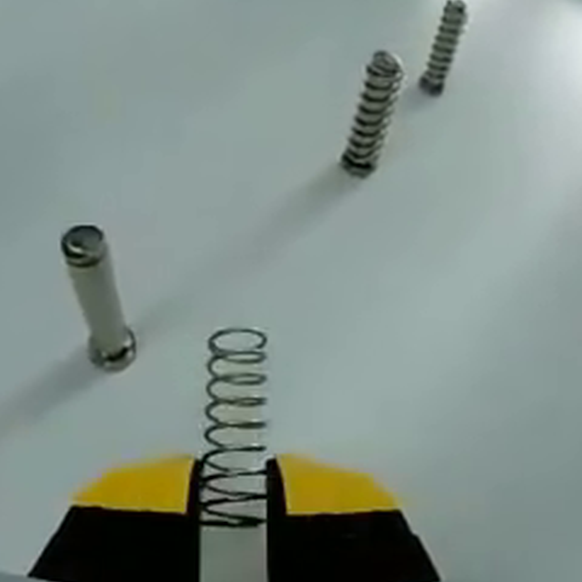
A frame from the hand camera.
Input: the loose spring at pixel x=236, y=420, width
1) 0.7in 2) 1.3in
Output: 1
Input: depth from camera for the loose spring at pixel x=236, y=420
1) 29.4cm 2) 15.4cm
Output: 2
